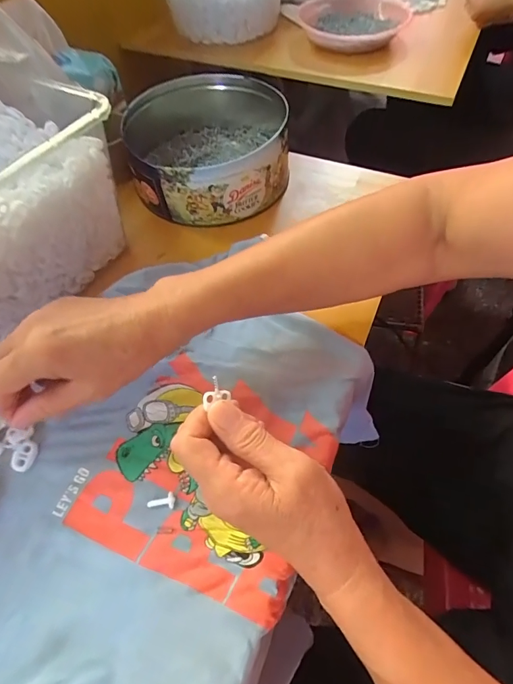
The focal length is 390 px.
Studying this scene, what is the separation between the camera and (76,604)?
25.2cm

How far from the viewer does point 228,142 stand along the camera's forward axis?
52.5 centimetres

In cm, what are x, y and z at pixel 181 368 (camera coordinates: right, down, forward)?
(-6.6, 2.3, 34.6)

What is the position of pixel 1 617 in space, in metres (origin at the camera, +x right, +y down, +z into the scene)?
(-0.162, 0.175, 0.249)

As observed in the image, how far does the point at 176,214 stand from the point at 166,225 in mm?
22

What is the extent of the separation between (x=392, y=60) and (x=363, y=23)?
0.258 ft

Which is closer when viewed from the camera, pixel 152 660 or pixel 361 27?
pixel 152 660

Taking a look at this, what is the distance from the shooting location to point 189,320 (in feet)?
0.906

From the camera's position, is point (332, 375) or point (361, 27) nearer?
point (332, 375)

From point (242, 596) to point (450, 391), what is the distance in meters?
0.320

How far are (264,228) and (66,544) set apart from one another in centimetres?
35.4

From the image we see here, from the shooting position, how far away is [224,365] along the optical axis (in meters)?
0.345

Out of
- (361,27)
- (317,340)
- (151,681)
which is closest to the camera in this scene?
(151,681)

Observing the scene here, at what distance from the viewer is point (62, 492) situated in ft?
0.955

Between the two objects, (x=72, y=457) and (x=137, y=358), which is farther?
(x=72, y=457)

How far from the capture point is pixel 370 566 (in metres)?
0.228

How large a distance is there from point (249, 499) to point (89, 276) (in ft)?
0.944

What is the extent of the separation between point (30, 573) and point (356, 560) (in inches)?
8.46

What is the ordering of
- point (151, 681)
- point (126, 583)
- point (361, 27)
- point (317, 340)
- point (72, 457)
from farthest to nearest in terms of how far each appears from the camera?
point (361, 27) → point (317, 340) → point (72, 457) → point (126, 583) → point (151, 681)

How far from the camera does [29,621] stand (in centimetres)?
24.7

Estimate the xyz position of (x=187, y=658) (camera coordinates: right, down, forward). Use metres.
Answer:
(-0.042, 0.190, 0.236)

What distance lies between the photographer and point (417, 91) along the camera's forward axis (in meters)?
0.602

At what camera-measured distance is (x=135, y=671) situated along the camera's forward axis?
233mm
